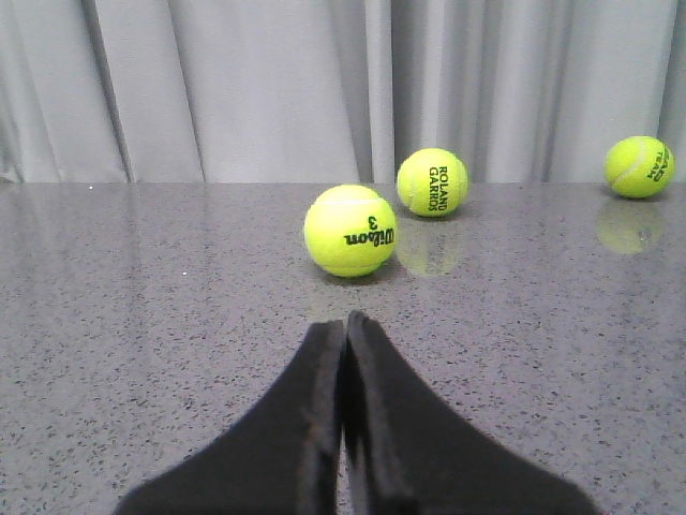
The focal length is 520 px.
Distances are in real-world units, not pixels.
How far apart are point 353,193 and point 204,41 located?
35.0 centimetres

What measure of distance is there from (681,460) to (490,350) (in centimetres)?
10.3

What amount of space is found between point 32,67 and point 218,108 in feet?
0.723

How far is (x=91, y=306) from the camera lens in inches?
14.40

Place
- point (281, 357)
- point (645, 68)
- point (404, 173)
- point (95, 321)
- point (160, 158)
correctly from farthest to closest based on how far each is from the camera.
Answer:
point (160, 158), point (645, 68), point (404, 173), point (95, 321), point (281, 357)

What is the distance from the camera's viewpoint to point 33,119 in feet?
2.186

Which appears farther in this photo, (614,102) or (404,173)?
(614,102)

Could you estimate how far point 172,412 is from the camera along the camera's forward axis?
0.258m

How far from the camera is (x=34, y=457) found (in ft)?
0.761

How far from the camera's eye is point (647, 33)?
57.0 cm

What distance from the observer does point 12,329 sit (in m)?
0.339

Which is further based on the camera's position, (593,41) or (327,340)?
(593,41)

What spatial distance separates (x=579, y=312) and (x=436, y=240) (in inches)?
6.00

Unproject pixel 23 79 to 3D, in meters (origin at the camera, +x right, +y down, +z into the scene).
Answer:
(-0.391, -0.187, 0.645)

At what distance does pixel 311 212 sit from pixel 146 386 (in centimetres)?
16.1

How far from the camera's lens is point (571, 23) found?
60.2 cm

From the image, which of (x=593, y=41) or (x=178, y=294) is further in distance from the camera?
(x=593, y=41)

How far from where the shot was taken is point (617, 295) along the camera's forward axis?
359mm

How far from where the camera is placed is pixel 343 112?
632 millimetres

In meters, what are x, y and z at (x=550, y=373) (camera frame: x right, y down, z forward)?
(0.108, 0.074, 0.278)

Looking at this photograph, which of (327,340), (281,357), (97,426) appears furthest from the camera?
(281,357)

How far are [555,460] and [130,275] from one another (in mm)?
327

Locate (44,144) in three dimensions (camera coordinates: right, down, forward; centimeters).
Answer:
(-38.4, -11.4, 67.9)
